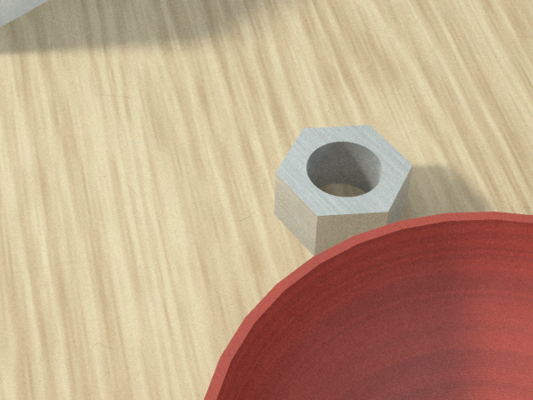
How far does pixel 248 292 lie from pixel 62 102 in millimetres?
109

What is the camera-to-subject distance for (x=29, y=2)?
47.3 cm

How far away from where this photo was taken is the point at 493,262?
13.90 inches

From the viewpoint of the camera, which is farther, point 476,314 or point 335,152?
point 335,152

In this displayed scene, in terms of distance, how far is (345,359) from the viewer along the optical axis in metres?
0.347

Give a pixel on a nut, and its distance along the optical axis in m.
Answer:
[342,165], 0.412 m

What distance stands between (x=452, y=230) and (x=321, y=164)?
0.242ft

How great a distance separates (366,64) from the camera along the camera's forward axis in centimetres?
45.9

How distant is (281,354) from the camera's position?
1.093 feet

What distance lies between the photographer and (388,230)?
0.342m

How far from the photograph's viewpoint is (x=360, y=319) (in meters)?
0.349

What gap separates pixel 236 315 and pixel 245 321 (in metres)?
0.061

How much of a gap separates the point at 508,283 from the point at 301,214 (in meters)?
0.072

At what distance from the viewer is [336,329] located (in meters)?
0.345

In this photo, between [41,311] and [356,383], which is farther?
[41,311]

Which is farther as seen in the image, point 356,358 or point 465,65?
point 465,65

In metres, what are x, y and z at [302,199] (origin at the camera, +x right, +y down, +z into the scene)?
(0.011, 0.000, 0.386)

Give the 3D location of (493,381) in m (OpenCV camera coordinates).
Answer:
(0.066, 0.052, 0.356)
